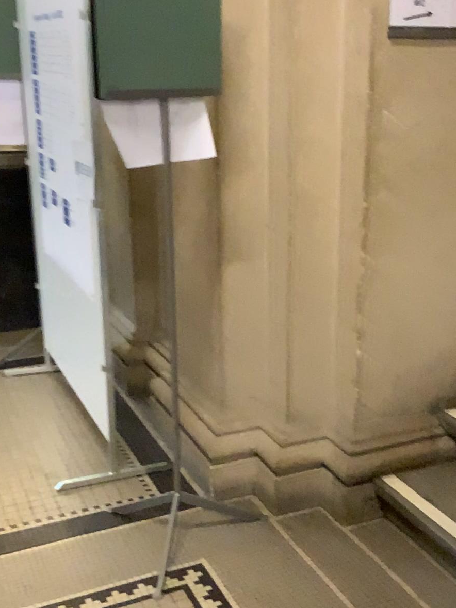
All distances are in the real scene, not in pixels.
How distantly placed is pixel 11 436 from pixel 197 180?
1453 millimetres

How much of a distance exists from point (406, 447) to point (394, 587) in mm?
564

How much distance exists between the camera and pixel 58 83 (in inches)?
132

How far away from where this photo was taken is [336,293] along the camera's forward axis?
2.82 m

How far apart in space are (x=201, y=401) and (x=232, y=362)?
20 centimetres

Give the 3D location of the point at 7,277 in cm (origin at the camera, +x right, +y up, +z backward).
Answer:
(-124, 15, -476)

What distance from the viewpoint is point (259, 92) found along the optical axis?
104 inches

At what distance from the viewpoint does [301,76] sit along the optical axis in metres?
2.63

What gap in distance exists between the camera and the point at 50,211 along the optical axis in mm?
3681

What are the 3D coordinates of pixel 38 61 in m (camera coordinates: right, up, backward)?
(-0.77, 0.99, -3.45)

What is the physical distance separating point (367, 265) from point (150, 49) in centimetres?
97

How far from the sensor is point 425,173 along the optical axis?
8.73ft

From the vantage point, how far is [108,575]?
2523 mm

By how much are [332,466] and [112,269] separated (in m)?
1.02

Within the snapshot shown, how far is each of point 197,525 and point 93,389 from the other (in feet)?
2.33

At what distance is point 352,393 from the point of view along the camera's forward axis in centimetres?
288

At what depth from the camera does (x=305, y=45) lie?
2597mm

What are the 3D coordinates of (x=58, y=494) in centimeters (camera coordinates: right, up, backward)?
(-61, -68, -300)
